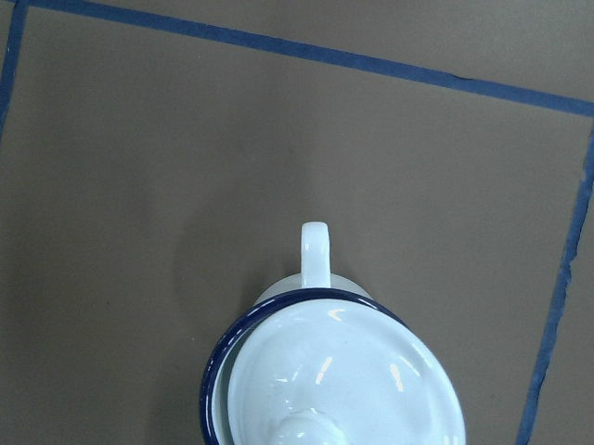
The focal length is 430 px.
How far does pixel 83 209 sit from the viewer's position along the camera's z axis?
294 millimetres

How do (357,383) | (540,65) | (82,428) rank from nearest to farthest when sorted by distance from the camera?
(357,383) < (540,65) < (82,428)

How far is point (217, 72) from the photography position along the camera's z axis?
28.7 centimetres

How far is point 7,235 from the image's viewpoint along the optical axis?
0.296 meters

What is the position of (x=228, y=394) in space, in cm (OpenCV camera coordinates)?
(-3.1, 7.7, 19.4)

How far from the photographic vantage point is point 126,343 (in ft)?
0.977

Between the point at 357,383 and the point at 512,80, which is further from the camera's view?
the point at 512,80

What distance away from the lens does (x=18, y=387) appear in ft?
0.987

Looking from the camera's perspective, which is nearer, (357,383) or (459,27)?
(357,383)

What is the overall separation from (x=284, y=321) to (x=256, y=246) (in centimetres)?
11.5

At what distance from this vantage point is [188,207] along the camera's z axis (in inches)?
11.51

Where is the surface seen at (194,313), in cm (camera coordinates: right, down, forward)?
(-7.0, 6.1, 29.6)

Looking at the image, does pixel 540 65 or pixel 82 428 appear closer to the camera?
pixel 540 65

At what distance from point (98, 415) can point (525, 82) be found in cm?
36.7

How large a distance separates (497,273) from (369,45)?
0.173 meters

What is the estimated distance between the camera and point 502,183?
286mm

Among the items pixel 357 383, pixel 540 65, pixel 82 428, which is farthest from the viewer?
pixel 82 428

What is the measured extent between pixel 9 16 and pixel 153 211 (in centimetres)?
16.5

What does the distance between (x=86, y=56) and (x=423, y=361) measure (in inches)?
11.06

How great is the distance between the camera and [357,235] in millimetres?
291

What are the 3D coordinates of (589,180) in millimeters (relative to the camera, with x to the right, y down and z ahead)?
(194, -29, 284)

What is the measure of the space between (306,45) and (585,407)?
0.309m

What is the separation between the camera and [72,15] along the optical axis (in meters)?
0.288
